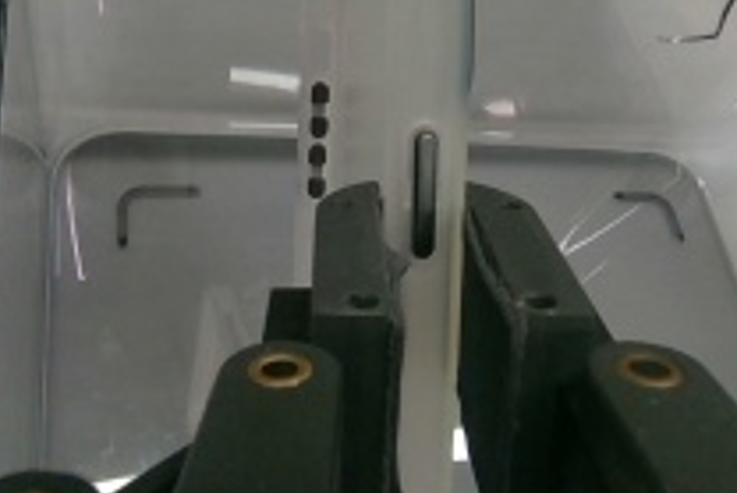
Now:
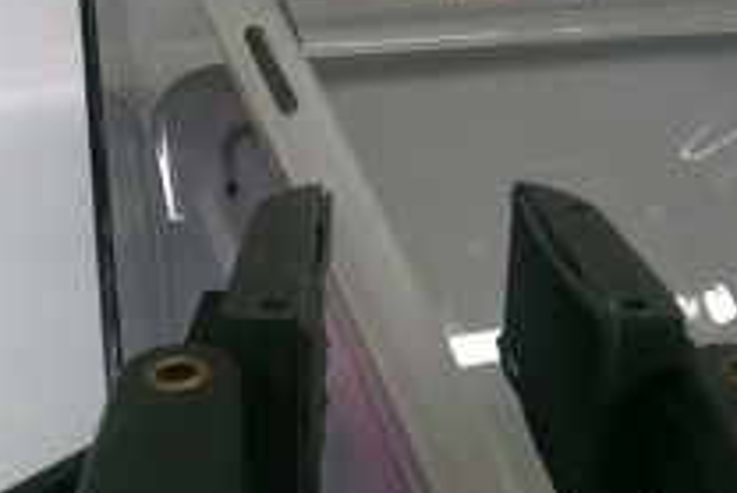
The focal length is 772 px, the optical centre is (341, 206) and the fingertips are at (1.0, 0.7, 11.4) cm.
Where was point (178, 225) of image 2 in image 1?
[68, 269]
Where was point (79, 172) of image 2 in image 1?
out of view
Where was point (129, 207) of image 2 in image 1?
[24, 249]
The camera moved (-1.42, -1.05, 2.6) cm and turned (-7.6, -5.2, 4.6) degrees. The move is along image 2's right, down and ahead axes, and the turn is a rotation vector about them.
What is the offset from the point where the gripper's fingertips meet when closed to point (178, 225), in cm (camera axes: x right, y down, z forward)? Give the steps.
Match in image 1: (68, 269)
Lens distortion: small
With the camera's turn undone = (68, 269) rotated by (7.6, 5.2, -4.6) degrees = (147, 184)
Shift in y = 184 - 225 = -41 px
Pixels from centre = 184 - 206 = -22 px
Depth = (focal length × move down - pixels from centre × move ahead) / shift = (772 × (-1.05) - (-22) × 2.6) / (-41) = (-810.6 - (-57.2)) / (-41) = -753.4 / (-41) = 18.4 cm
Right of the camera = (x - centre x) × depth / focal length = (178 - 341) × 18.4 / 772 = -3.9 cm
Down from the camera = (y - centre y) × depth / focal length = (225 - 206) × 18.4 / 772 = 0.5 cm
Offset = (right, down, depth) - fingertips = (-3.9, 0.5, 18.4) - (1.0, 0.7, 11.4) = (-4.9, -0.2, 7.0) cm
If I closed now, would that point be between the fingertips? no
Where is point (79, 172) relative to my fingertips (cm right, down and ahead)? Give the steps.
Match in image 1: out of view, so can't triangulate
Depth ≈ 18.4 cm
Right of the camera = (x - centre x) × depth / focal length = (79 - 341) × 18.4 / 772 = -6.2 cm
Down from the camera = (y - centre y) × depth / focal length = (172 - 206) × 18.4 / 772 = -0.8 cm
Offset = (right, down, depth) - fingertips = (-6.2, -0.8, 18.4) - (1.0, 0.7, 11.4) = (-7.2, -1.5, 7.0) cm
If I closed now, would that point be between the fingertips? no
